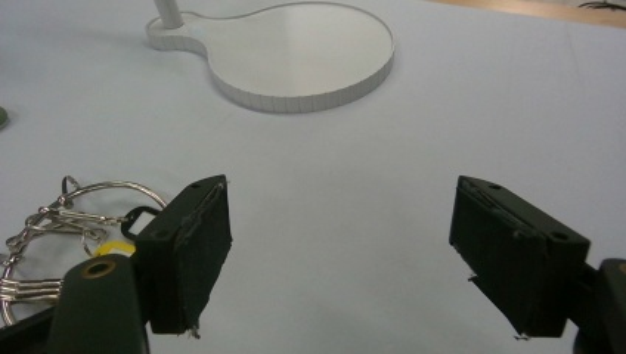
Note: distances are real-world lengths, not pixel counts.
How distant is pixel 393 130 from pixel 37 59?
1.196ft

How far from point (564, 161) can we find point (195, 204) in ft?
0.76

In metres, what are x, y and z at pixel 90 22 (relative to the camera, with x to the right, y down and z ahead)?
(-0.262, -0.182, 0.377)

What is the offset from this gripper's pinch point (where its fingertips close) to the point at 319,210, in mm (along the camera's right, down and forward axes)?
(-5, 14, 82)

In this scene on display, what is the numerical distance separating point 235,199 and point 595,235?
0.675ft

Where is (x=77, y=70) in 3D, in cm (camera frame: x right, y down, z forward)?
(-22.9, -10.4, 31.1)

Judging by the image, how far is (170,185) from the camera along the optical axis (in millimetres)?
213

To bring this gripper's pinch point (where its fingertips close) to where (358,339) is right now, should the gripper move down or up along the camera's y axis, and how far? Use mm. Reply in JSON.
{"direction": "down", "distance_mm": 69}

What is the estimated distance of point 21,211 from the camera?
20.6 centimetres

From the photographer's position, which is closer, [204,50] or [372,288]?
[372,288]

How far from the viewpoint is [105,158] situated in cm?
23.2

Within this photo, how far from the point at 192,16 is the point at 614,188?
39.0 centimetres

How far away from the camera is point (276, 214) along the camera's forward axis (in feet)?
0.64

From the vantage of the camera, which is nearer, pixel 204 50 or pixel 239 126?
pixel 239 126

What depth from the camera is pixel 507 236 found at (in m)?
0.07

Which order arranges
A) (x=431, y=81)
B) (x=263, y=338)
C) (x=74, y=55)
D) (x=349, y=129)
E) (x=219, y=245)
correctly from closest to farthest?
1. (x=219, y=245)
2. (x=263, y=338)
3. (x=349, y=129)
4. (x=431, y=81)
5. (x=74, y=55)

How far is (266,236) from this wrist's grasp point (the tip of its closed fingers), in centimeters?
8.5

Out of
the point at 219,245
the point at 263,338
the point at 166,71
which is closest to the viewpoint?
the point at 219,245

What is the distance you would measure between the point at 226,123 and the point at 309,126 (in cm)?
6.5

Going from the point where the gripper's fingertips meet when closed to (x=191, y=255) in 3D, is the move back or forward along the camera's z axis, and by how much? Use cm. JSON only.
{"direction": "back", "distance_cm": 4.0}

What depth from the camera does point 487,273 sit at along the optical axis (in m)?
0.08

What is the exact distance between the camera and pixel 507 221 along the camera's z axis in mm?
74

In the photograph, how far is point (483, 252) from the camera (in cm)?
8.3

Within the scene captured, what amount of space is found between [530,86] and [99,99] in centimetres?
36.1

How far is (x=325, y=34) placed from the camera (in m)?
0.30

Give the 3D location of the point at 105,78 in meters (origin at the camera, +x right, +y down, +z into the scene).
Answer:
(-0.194, -0.092, 0.298)
